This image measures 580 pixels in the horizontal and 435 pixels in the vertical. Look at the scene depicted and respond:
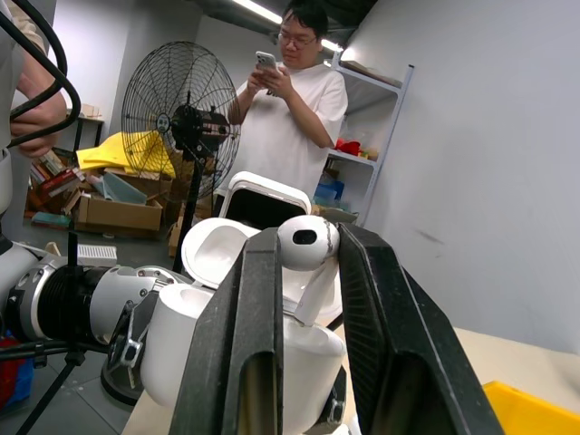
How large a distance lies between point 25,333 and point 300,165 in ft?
3.502

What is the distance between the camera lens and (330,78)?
4.112 ft

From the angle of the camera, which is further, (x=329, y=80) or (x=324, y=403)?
(x=329, y=80)

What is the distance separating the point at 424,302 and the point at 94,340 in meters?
0.272

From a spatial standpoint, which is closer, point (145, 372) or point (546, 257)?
point (145, 372)

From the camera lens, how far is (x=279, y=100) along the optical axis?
123.3cm

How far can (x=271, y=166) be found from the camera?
126.7 cm

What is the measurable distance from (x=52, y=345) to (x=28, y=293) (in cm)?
4.3

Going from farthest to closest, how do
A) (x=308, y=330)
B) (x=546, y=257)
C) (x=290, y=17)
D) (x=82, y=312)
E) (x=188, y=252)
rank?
1. (x=290, y=17)
2. (x=546, y=257)
3. (x=82, y=312)
4. (x=188, y=252)
5. (x=308, y=330)

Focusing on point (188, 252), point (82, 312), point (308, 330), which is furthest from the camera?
point (82, 312)

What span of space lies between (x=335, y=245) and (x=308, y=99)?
1.212m

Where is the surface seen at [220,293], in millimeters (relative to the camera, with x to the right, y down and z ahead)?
(-13, 15, 71)

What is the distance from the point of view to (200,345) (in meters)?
0.062

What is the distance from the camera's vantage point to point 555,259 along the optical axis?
2.830 ft

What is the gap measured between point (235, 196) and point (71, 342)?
0.196 metres

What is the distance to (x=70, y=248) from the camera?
27.4 cm

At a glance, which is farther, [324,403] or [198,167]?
[198,167]

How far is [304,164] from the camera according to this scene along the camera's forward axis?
49.98 inches

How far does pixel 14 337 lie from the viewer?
27.4 cm

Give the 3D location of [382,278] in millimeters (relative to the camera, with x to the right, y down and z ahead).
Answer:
(19, 12, 69)

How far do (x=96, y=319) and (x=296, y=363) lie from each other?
0.683 feet

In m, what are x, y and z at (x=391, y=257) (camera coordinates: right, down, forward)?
(0.023, 0.009, 0.075)

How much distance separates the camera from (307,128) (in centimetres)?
119.1
